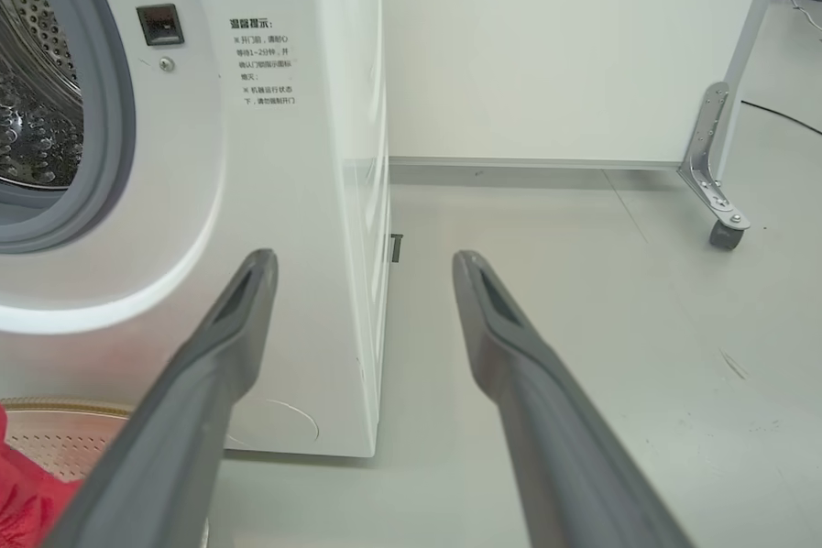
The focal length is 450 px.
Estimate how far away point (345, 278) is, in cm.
31.1
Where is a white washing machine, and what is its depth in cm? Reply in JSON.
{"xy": [27, 86], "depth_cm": 60.2}
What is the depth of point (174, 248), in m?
0.331
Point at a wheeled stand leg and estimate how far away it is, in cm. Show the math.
Pixel: (695, 170)
Endpoints: (700, 107), (721, 247)
Size in pixels = sqrt((721 - 700)^2 + (247 - 107)^2) = 142 px
Real size ≈ 23.9 cm
Depth = focal length * real size / size in pixels = 450 * 23.9 / 142 = 75.7 cm
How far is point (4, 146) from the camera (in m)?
0.533
